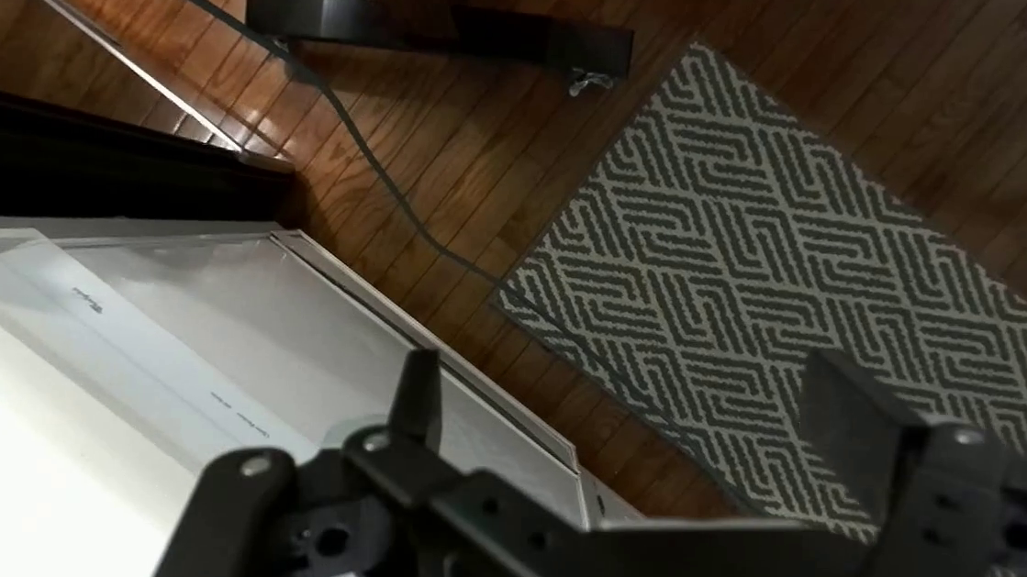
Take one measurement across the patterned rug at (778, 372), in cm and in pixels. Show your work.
Actual span: about 61.1 cm
Edge pixels: (704, 465), (910, 210)
Span in the image = sqrt((910 - 704)^2 + (465 - 210)^2) = 328 px
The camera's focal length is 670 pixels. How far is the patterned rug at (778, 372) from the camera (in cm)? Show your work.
Depth = focal length * actual span / span in the image = 670 * 61.1 / 328 = 124.8 cm
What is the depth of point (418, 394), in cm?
13.4
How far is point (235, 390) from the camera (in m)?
0.530
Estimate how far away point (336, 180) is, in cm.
127.9
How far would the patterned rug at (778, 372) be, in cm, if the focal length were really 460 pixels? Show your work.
Depth = focal length * actual span / span in the image = 460 * 61.1 / 328 = 85.7 cm
